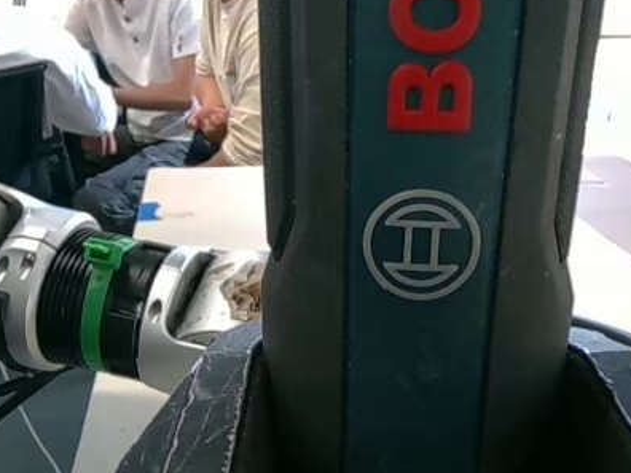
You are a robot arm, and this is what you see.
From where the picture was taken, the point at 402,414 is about 0.066 metres away.
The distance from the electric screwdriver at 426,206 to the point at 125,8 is 1.614 metres.
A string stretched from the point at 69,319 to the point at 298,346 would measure 0.202 metres.
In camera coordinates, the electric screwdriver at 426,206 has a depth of 0.059 metres.
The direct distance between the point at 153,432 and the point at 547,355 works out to 0.043 metres.
